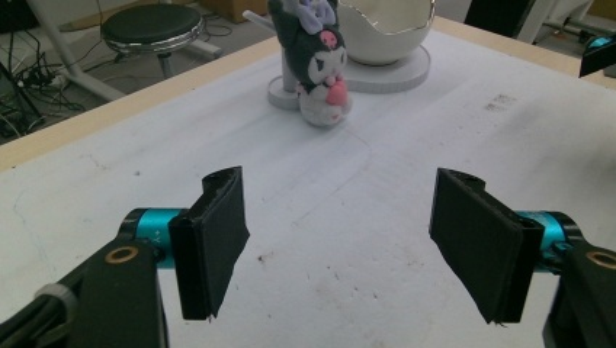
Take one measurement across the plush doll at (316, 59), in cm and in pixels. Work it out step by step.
Physical size ~ 6.0 cm
Opposite edges: (288, 65), (347, 53)
Apparent size = sqrt((347 - 288)**2 + (65 - 53)**2) = 60 px
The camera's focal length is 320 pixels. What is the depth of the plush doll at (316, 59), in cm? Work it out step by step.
Depth = focal length * physical size / apparent size = 320 * 6.0 / 60 = 32.0 cm
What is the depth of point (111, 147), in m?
0.324
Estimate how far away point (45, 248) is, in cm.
24.4
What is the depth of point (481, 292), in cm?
8.1
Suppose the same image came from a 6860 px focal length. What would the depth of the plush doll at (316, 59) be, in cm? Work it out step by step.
Depth = focal length * physical size / apparent size = 6860 * 6.0 / 60 = 686.0 cm
